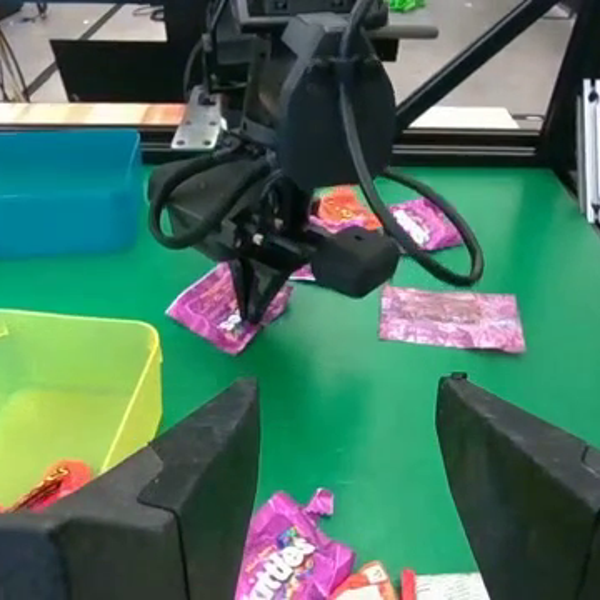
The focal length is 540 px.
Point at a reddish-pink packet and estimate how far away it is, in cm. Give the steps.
Position in the image: (454, 319)
Edge pixels: (382, 312), (520, 324)
Apparent size = √((520 − 382)² + (324 − 312)²) = 139 px
True size ≈ 11.0 cm
Depth = focal length × true size ÷ apparent size = 540 × 11.0 ÷ 139 = 42.7 cm
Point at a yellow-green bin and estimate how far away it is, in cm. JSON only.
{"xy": [35, 392], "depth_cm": 37.1}
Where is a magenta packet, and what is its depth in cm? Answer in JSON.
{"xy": [299, 564], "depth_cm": 28.1}
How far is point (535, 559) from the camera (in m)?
0.07
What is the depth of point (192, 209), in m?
0.32
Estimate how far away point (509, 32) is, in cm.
54.0
